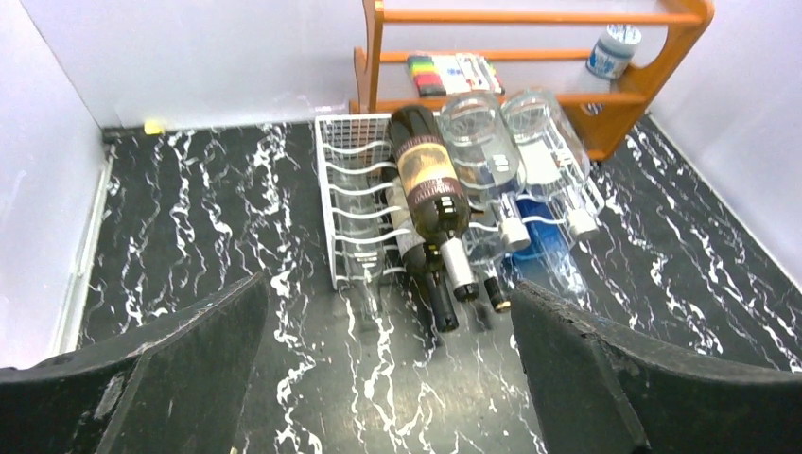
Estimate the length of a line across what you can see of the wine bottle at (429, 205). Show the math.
Real size ≈ 6.8 cm
Edges: (410, 212), (463, 194)
Apparent size = √((463 − 410)² + (212 − 194)²) = 56 px
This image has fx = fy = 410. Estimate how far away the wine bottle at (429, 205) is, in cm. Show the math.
Depth = focal length × real size ÷ apparent size = 410 × 6.8 ÷ 56 = 49.8 cm
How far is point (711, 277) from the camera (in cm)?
68.2
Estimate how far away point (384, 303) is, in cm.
59.2
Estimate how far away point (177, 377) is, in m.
0.09
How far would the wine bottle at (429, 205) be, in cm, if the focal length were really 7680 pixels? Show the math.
Depth = focal length × real size ÷ apparent size = 7680 × 6.8 ÷ 56 = 932.6 cm
